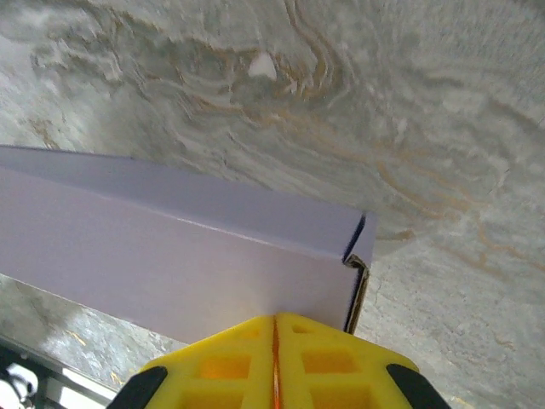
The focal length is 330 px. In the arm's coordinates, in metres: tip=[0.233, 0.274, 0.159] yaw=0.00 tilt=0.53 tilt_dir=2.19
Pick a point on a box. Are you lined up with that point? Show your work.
Box: pixel (184, 255)
Where the gripper would land: (342, 252)
Gap right in the picture: about -0.030 m
Gap up in the picture: about 0.020 m
Picture right, in the arm's axes = (cos(yaw), sin(yaw)) = (cos(0.00), sin(0.00)) = (1.000, 0.000)
Picture up, in the arm's axes = (-sin(yaw), cos(yaw)) = (0.000, 1.000)
Move = gap right * picture right + gap up * picture up = -0.030 * (1.000, 0.000) + 0.020 * (0.000, 1.000) = (-0.030, 0.020) m
Target = tip + move = (0.233, 0.274) + (-0.030, 0.020) = (0.203, 0.294) m
Distance to move = sqrt((-0.030)^2 + 0.020^2) = 0.036 m
Lined up (within 0.02 m)? 0.036 >= 0.02, so no
